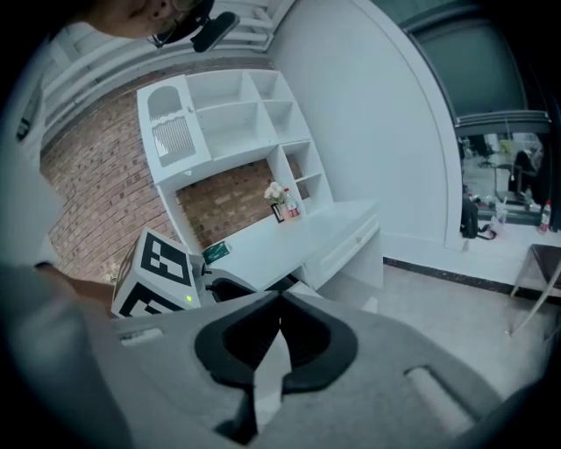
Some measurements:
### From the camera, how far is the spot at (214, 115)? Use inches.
about 25.2in

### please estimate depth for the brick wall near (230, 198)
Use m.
about 0.968m

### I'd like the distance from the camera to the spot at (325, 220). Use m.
about 0.723m

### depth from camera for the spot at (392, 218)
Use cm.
about 90.4cm

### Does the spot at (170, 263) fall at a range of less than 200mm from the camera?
yes

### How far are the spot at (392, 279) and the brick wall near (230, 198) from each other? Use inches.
about 61.0in

